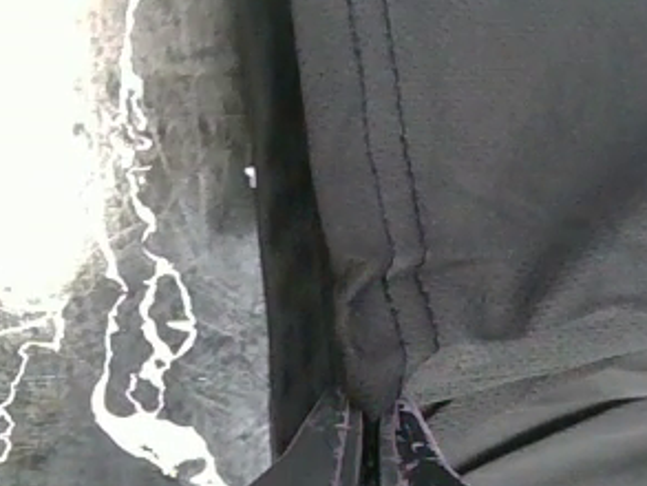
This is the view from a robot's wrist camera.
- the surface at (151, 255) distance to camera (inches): 7.5
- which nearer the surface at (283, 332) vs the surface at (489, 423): surface at (283, 332)
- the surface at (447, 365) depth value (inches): 8.0
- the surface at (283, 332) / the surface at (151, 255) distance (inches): 1.3
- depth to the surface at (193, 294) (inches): 7.8
